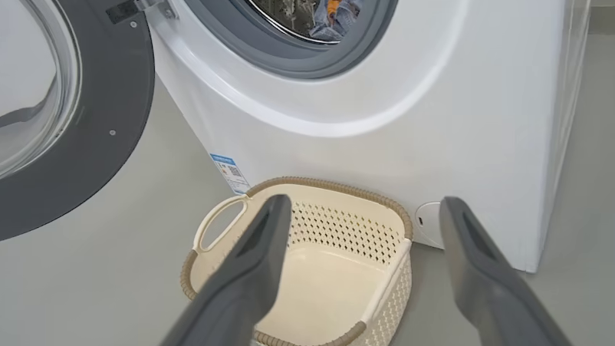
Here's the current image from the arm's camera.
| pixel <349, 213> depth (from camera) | 20.2 inches |
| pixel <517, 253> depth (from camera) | 16.1 inches |
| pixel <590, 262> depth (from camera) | 16.6 inches |
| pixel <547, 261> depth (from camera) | 17.4 inches |
